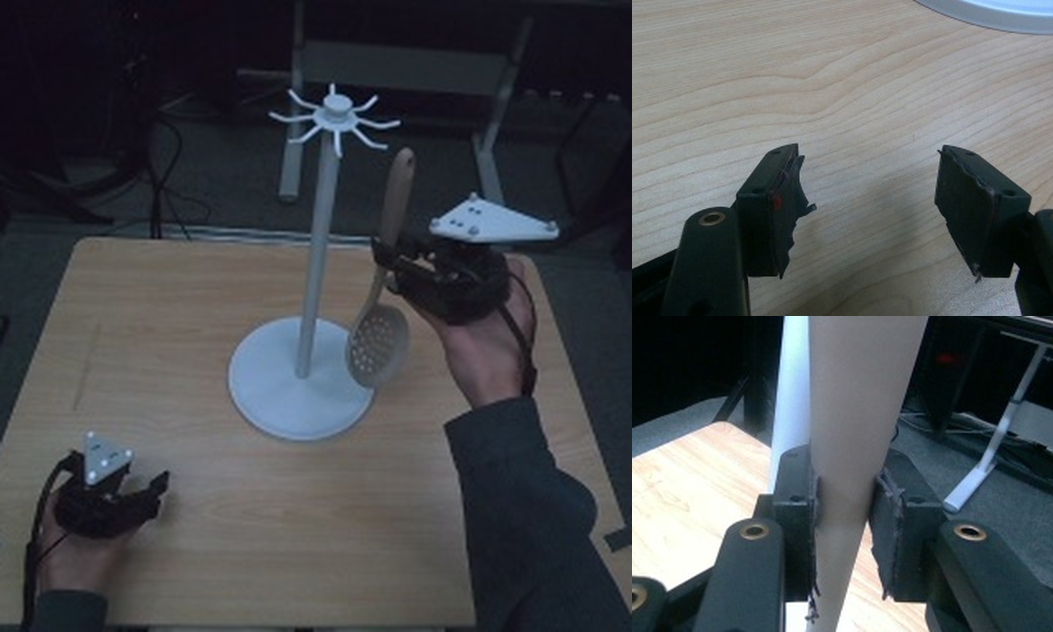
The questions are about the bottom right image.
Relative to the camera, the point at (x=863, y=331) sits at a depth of 6.5 cm.
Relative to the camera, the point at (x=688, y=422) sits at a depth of 169.6 cm.
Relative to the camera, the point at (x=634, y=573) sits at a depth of 39.8 cm.
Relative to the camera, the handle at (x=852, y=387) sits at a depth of 7.2 cm.
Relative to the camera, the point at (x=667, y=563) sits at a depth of 41.7 cm.
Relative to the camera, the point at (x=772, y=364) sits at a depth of 141.8 cm.
